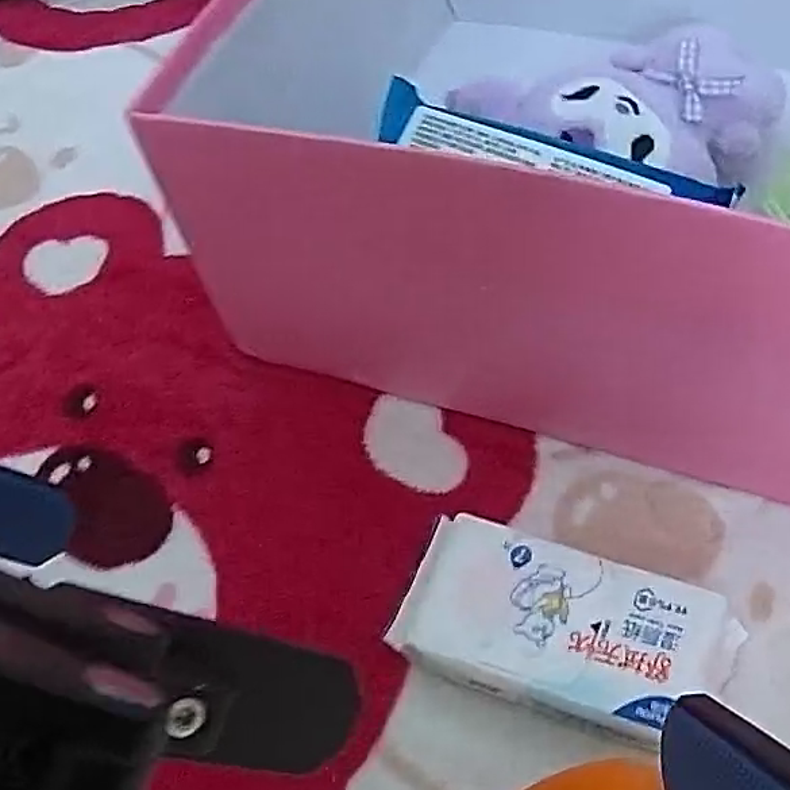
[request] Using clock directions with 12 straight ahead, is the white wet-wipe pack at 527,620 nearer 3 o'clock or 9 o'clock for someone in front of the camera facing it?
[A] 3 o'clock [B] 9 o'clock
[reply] B
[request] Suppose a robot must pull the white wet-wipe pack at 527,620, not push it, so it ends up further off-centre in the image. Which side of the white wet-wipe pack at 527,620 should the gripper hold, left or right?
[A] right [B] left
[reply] A
